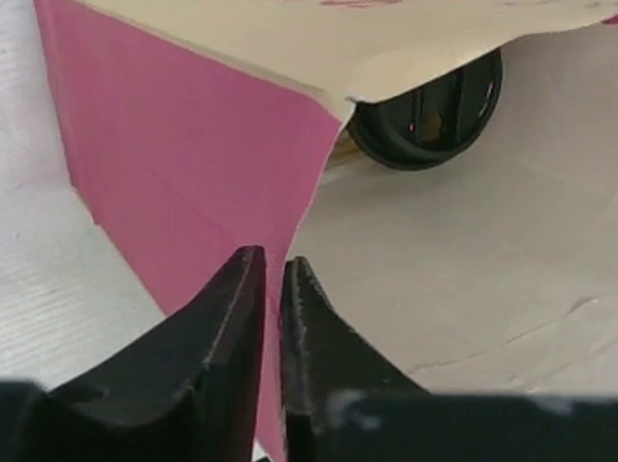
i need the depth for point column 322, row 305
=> 10.9cm
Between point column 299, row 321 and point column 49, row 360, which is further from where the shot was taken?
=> Point column 49, row 360
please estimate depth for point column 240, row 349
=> 10.9cm
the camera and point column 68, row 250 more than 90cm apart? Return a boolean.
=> False
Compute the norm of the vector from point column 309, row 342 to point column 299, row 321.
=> 1.0cm
